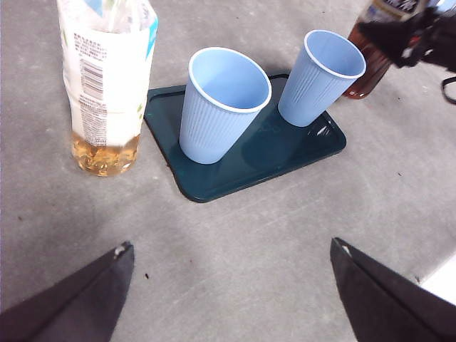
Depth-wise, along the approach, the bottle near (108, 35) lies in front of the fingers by 4.3 inches.
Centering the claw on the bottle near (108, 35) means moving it 3.0 inches left and 3.1 inches up.
